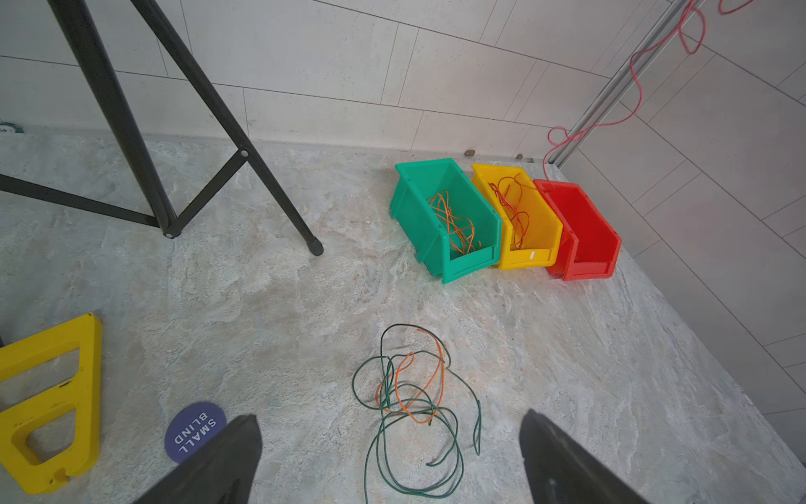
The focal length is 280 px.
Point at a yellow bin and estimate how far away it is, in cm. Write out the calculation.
Pixel: (541, 240)
Opposite edges: (505, 166), (536, 266)
Apparent size = sqrt((536 - 505)^2 + (266 - 166)^2) = 105 px
Physical size: about 18.4 cm
Distance from the camera = focal length * physical size / apparent size = 280 * 18.4 / 105 = 49.1 cm
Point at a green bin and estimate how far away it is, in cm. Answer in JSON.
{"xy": [426, 177], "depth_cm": 47.1}
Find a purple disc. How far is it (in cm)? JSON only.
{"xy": [200, 421], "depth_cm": 25.8}
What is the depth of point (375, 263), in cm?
41.5
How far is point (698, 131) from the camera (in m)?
0.548
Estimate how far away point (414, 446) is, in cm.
29.9
